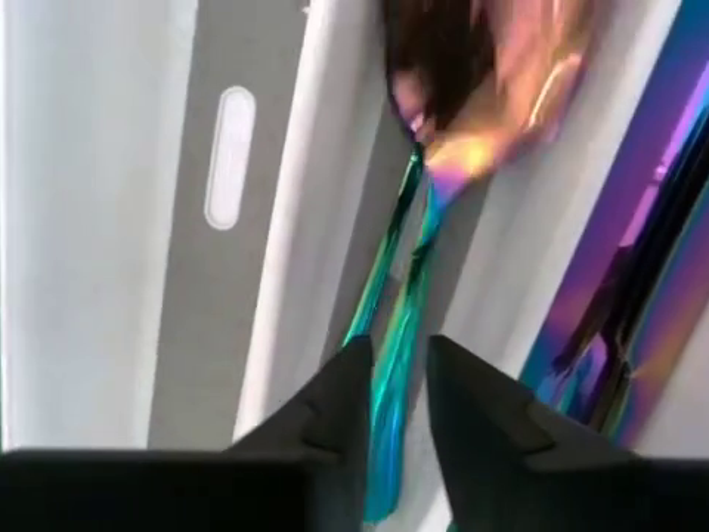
[INFO] the spoon near (491, 87) range from camera: 4.3 inches
[INFO] point (628, 309) depth (from camera): 4.9 inches
[INFO] point (107, 481) distance from viewpoint: 1.4 inches
